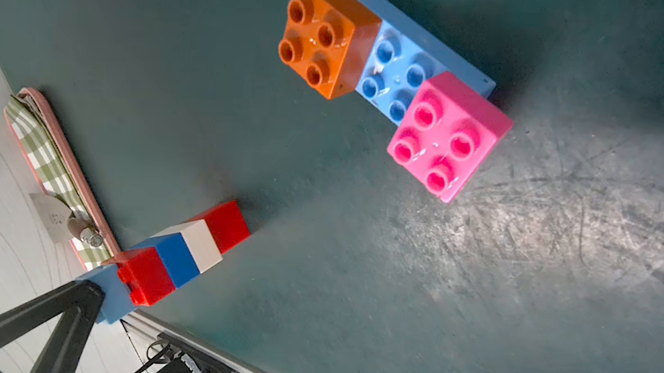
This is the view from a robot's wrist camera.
Would a rightward swipe starting at the orange square brick at (333, 26), as seen by the camera, head toward the pink square brick at (449, 131)? yes
True or false: from the camera, it is false that the orange square brick at (333, 26) is left of the pink square brick at (449, 131)? false
